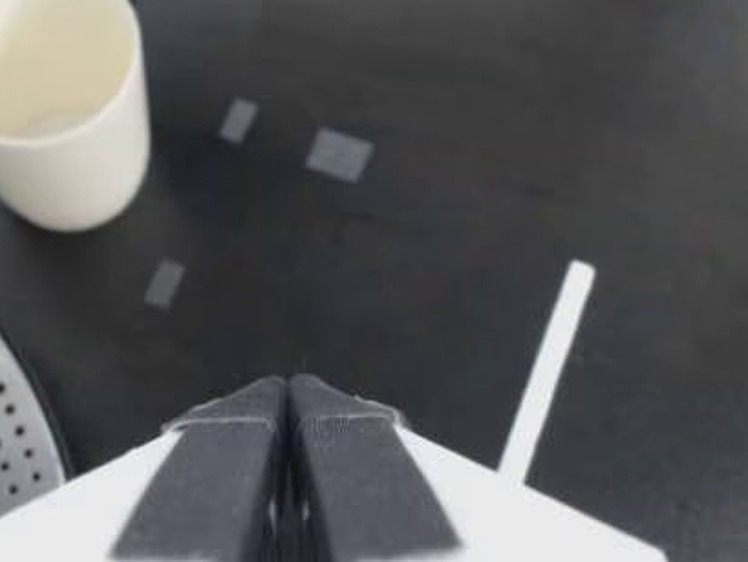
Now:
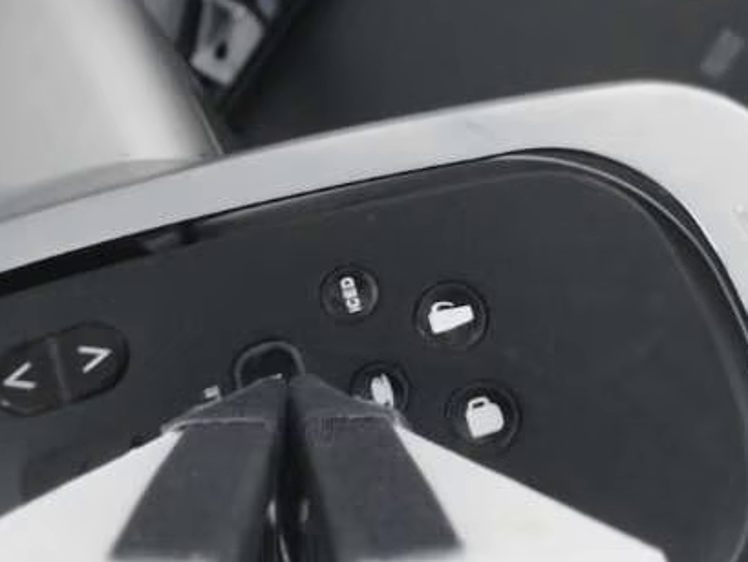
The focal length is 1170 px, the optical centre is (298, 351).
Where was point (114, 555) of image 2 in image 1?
on the gripper
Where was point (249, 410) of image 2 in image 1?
on the gripper
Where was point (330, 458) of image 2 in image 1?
on the gripper
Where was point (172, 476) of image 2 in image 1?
on the gripper
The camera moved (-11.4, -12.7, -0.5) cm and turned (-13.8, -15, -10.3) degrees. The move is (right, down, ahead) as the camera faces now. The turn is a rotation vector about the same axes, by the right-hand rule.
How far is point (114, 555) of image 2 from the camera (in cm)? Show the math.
In image 1: it moves with the camera, so can't triangulate
Depth by eye ≈ 7.0 cm
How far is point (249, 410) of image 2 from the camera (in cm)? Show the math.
In image 1: it moves with the camera, so can't triangulate
Depth by eye ≈ 10.9 cm
